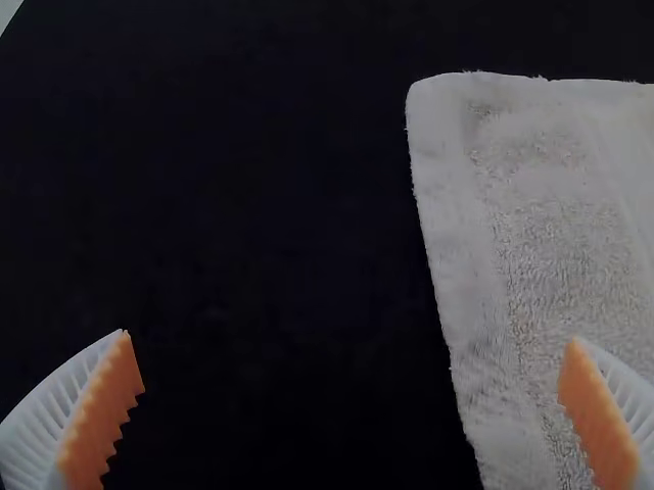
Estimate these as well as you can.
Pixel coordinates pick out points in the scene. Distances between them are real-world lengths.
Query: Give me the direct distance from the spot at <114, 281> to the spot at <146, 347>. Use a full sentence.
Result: The direct distance between the spot at <114, 281> and the spot at <146, 347> works out to 0.027 m.
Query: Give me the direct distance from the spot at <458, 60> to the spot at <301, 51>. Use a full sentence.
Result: The direct distance between the spot at <458, 60> and the spot at <301, 51> works out to 0.064 m.
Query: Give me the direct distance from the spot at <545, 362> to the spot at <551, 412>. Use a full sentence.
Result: The direct distance between the spot at <545, 362> and the spot at <551, 412> works out to 0.015 m.
